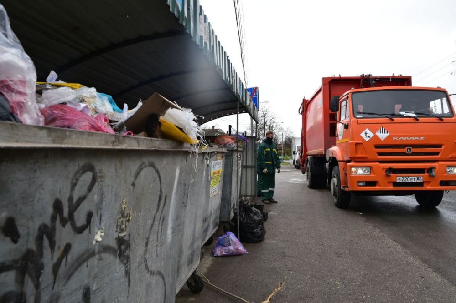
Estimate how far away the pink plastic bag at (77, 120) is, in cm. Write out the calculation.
Edge pixels: (40, 113), (108, 121)
Actual size ≈ 33.5 cm
Apparent size = √((108 - 40)² + (121 - 113)²) = 68 px
Focal length ≈ 290 px
Depth = focal length × actual size / apparent size = 290 × 33.5 / 68 = 142.9 cm
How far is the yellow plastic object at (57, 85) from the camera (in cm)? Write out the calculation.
Edge pixels: (36, 82), (84, 86)
Actual size ≈ 32.6 cm
Apparent size = √((84 - 36)² + (86 - 82)²) = 48 px
Depth = focal length × actual size / apparent size = 290 × 32.6 / 48 = 197.0 cm
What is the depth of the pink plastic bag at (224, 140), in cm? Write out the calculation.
Edge pixels: (213, 141), (235, 139)
Actual size ≈ 39.9 cm
Apparent size = √((235 - 213)² + (141 - 139)²) = 22 px
Depth = focal length × actual size / apparent size = 290 × 39.9 / 22 = 526.0 cm
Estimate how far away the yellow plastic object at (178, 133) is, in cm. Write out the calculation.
Edge pixels: (159, 119), (198, 143)
Actual size ≈ 32.5 cm
Apparent size = √((198 - 159)² + (143 - 119)²) = 46 px
Depth = focal length × actual size / apparent size = 290 × 32.5 / 46 = 204.9 cm
